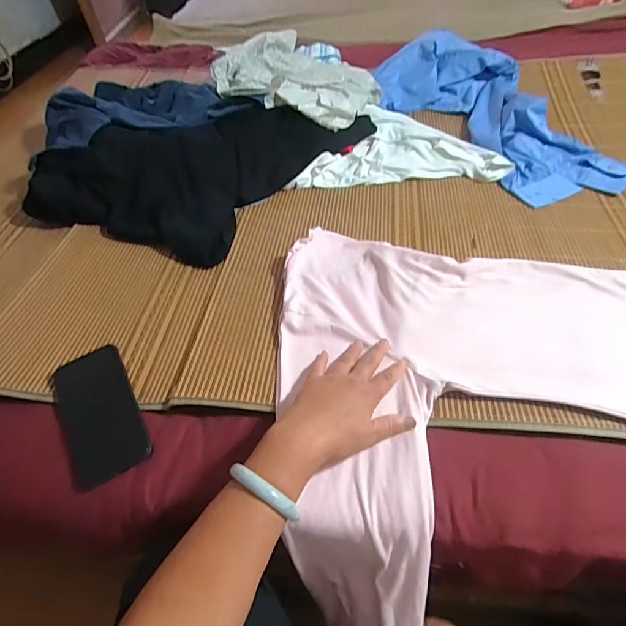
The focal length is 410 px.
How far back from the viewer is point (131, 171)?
0.714 m

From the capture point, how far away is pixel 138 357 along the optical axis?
20.94 inches

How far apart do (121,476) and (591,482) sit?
494 mm

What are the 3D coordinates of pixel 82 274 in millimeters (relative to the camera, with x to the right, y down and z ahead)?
(-352, -59, 621)

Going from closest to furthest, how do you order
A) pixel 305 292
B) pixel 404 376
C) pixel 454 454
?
1. pixel 454 454
2. pixel 404 376
3. pixel 305 292

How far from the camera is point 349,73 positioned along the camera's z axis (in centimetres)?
97.8

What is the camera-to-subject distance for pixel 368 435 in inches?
15.68

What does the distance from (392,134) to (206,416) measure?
27.15 inches

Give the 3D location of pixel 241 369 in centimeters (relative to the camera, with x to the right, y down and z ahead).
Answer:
(-9.1, 7.2, 51.6)

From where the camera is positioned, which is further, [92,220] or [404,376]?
[92,220]

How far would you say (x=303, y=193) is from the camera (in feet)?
2.510

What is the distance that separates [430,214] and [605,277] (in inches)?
10.70

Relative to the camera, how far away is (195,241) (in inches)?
25.71

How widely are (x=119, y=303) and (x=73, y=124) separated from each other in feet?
1.369

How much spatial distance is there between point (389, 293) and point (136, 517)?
40.4cm

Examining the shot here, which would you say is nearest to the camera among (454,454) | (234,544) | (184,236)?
(234,544)

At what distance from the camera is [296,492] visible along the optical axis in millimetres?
358

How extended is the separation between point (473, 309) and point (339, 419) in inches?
10.75

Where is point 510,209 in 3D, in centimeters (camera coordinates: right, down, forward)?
(34.3, -17.9, 70.4)

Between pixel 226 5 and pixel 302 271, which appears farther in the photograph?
pixel 226 5

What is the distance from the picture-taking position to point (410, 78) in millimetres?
968

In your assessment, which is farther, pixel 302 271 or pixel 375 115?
pixel 375 115

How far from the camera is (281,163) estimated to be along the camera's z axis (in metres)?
0.748
